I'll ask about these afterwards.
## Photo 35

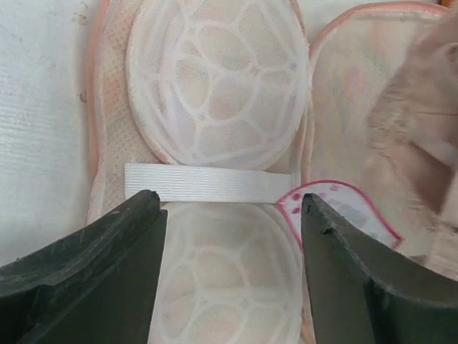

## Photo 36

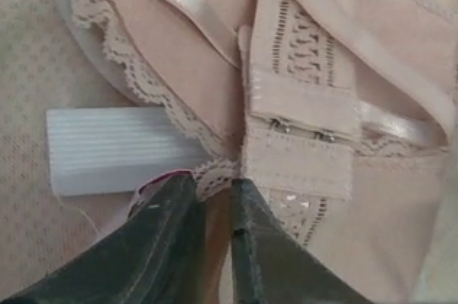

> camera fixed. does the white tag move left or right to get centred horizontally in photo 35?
left
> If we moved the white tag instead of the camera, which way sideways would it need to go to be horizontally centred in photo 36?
right
